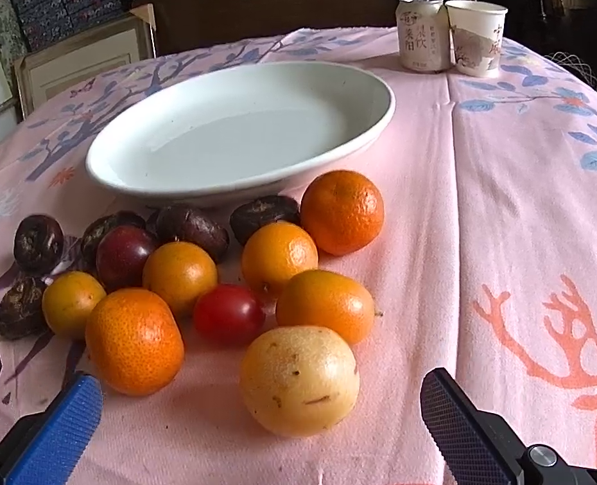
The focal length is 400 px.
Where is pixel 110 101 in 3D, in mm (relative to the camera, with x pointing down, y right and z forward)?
(-219, -280, 524)

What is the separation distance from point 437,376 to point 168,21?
1384mm

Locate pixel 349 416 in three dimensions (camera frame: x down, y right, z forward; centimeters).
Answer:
(6.6, 2.1, 14.1)

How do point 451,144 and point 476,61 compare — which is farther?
point 476,61

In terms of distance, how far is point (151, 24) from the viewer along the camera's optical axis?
1102 millimetres

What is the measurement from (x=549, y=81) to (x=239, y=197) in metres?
0.381

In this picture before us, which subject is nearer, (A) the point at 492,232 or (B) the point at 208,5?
(A) the point at 492,232

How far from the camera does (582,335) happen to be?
14.6 centimetres

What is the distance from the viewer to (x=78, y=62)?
117.1 centimetres

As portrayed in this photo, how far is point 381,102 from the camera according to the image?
299mm

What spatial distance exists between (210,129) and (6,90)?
58.45 inches

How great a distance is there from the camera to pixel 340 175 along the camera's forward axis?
20.4cm

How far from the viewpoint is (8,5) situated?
1097 millimetres

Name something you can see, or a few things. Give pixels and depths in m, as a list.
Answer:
- pink deer-print cloth (549, 273): 0.176 m
- pale yellow fruit (298, 379): 0.120 m
- cherry tomato (229, 313): 0.166 m
- empty white plate (241, 136): 0.335 m
- drink can (422, 33): 0.397 m
- paper cup (475, 36): 0.366 m

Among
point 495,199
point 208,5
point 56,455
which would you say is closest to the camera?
point 56,455

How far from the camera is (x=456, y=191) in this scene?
0.240 m

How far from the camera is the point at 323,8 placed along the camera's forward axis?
1.076 metres

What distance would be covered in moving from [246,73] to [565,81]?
0.372 metres
